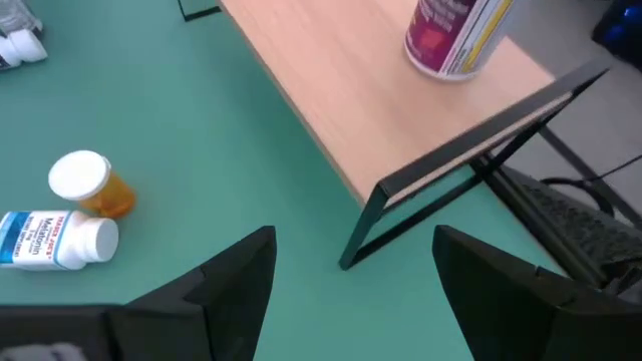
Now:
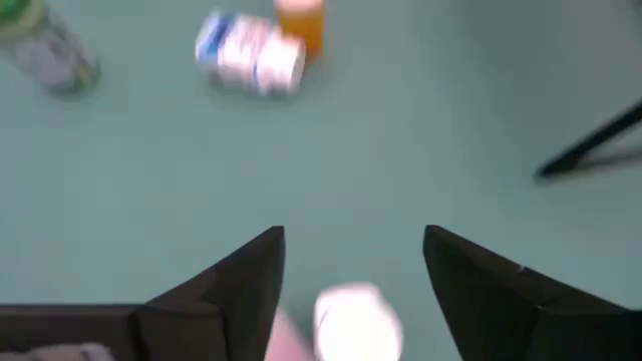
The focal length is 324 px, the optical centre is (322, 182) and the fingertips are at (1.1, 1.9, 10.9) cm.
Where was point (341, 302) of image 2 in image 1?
out of view
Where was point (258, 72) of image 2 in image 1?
[61, 261]
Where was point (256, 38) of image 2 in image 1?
[50, 231]
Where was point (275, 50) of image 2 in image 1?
[73, 235]
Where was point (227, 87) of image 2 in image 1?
[39, 272]
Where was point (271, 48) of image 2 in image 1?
[69, 234]
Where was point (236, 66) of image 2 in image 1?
[35, 263]
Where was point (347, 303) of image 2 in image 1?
out of view
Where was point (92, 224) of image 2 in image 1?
out of view
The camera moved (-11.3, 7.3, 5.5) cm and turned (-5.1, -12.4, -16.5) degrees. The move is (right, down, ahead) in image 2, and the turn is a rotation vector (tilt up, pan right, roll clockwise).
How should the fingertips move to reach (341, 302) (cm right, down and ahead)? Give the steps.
Same point in image 1: out of view, so can't triangulate
Depth by eye ≈ 16.8 cm
Right of the camera = (x - centre x) * depth / focal length = (341 - 322) * 16.8 / 324 = 1.0 cm
Down from the camera = (y - centre y) * depth / focal length = (302 - 182) * 16.8 / 324 = 6.2 cm
Offset = (right, down, depth) - fingertips = (1.0, 6.2, 16.8) - (1.1, 1.9, 10.9) = (-0.1, 4.3, 5.9) cm
Between the fingers? no
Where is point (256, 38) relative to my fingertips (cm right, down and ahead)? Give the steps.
Same point in image 1: (50, 231)
Lens distortion: small
With the camera's turn undone = (50, 231) rotated by (5.1, 12.4, 16.5) degrees = (153, 138)
Disparity in x = 153 - 256 = -103 px
Pixels from centre = 153 - 322 = -169 px
Depth = (focal length * move right - pixels from centre * move ahead) / disparity = (324 * (-11.3) - (-169) * 5.5) / (-103) = (-3661.2 - (-929.5)) / (-103) = -2731.7 / (-103) = 26.5 cm
Right of the camera = (x - centre x) * depth / focal length = (256 - 322) * 26.5 / 324 = -5.4 cm
Down from the camera = (y - centre y) * depth / focal length = (38 - 182) * 26.5 / 324 = -11.8 cm
Offset = (right, down, depth) - fingertips = (-5.4, -11.8, 26.5) - (1.1, 1.9, 10.9) = (-6.5, -13.7, 15.6) cm
Between the fingers? no
